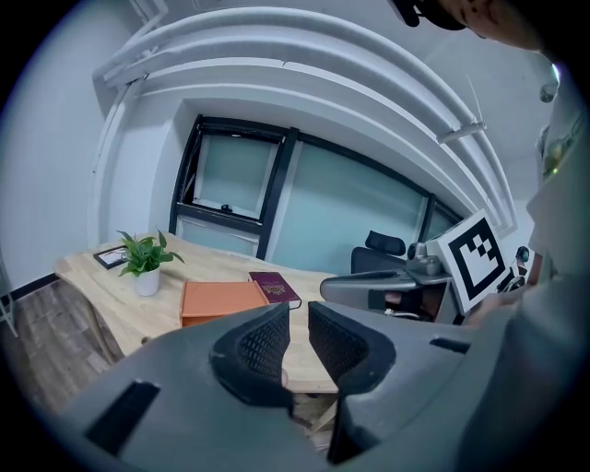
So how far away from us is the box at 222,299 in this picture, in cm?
From the lens, the box at 222,299 is about 35.5 cm away.

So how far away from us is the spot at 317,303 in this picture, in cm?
From the lens, the spot at 317,303 is about 10.3 cm away.

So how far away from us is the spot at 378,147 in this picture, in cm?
From the lens, the spot at 378,147 is about 90.0 cm away.

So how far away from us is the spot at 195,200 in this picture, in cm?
From the lens, the spot at 195,200 is about 122.5 cm away.

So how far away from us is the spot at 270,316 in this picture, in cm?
From the lens, the spot at 270,316 is about 8.5 cm away.

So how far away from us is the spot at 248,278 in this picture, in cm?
From the lens, the spot at 248,278 is about 60.3 cm away.

